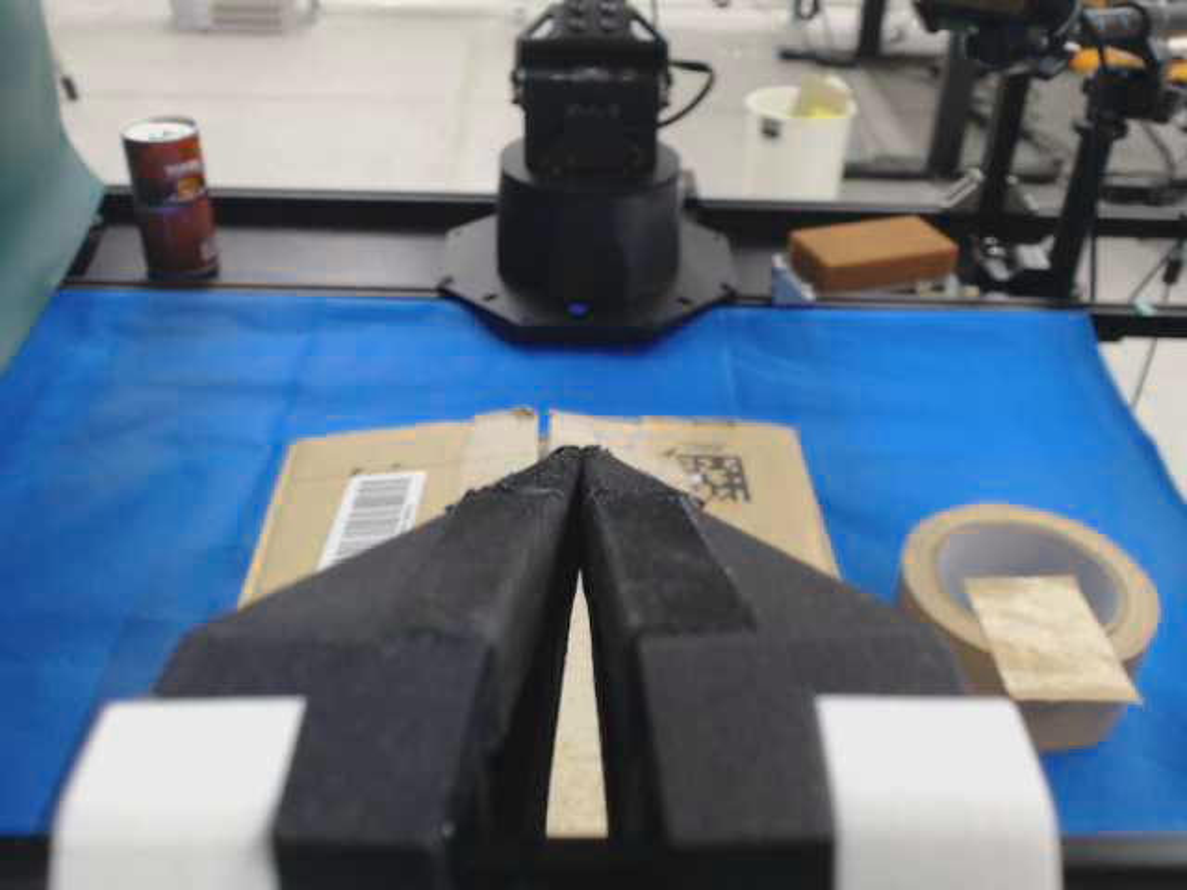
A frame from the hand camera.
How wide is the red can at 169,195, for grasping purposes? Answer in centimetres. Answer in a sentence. The estimated width of the red can at 169,195 is 5.2 cm.
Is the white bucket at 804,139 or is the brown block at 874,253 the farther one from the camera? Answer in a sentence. Of the white bucket at 804,139 and the brown block at 874,253, the camera is farther from the white bucket.
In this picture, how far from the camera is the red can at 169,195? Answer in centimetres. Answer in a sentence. From the lens, the red can at 169,195 is about 84.5 cm away.
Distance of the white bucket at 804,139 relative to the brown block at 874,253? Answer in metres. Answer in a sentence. The distance of the brown block at 874,253 from the white bucket at 804,139 is about 2.073 m.
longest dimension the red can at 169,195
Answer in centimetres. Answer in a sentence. The real-world length of the red can at 169,195 comes to approximately 11.7 cm.
